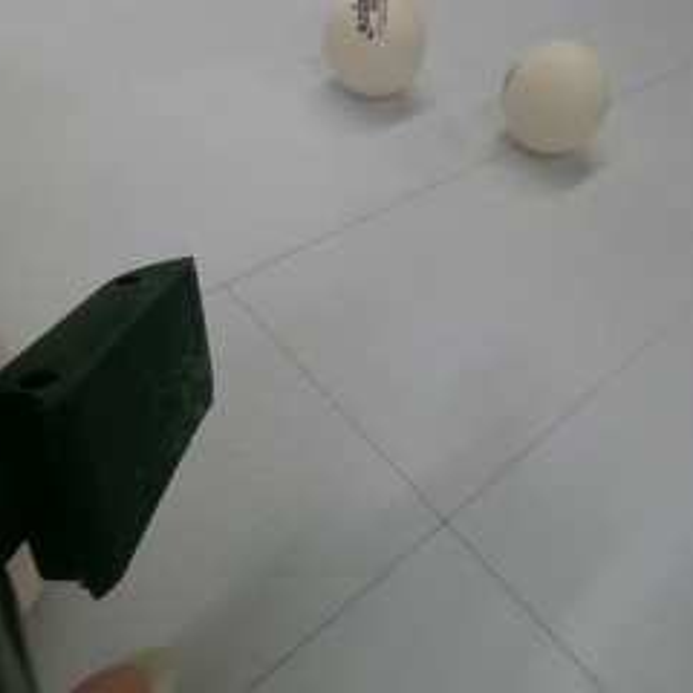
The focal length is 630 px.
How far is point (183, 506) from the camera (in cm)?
13.8
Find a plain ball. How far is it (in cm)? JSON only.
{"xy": [555, 96], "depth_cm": 21.9}
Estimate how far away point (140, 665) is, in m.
0.12
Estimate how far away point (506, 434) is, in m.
0.16
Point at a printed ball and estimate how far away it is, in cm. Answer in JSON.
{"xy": [373, 44], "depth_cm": 22.5}
